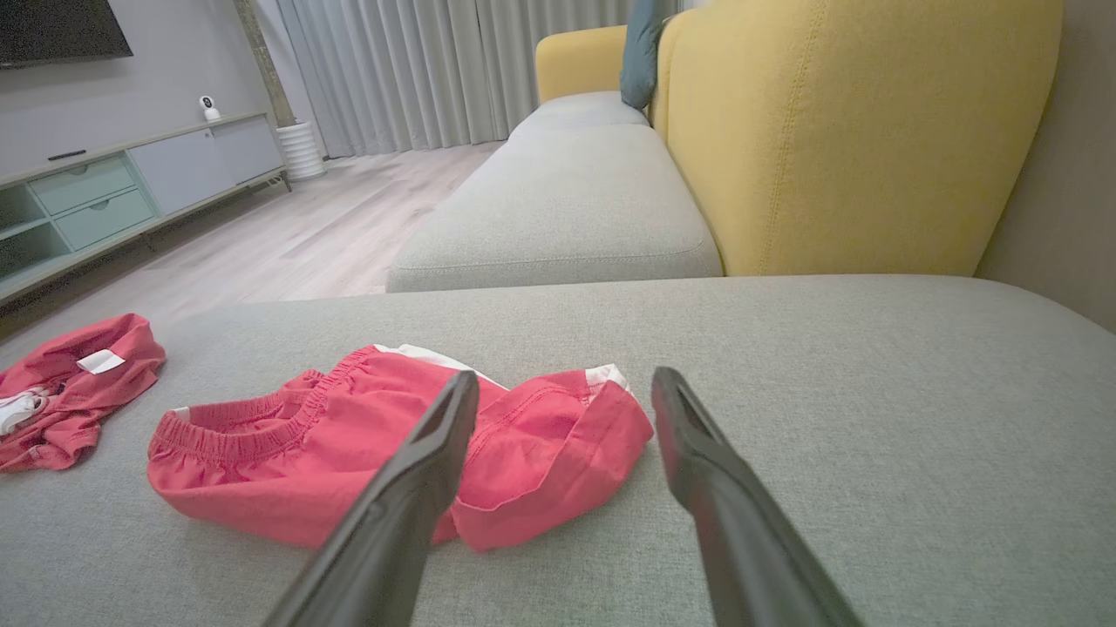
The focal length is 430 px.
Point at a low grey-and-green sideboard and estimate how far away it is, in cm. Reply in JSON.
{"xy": [91, 201], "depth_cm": 173.2}
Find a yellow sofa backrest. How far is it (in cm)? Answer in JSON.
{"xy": [847, 110], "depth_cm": 46.0}
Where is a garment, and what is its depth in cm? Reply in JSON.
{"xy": [265, 462], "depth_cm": 26.9}
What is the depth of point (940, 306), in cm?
39.0
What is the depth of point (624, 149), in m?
1.14
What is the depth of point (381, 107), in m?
3.61
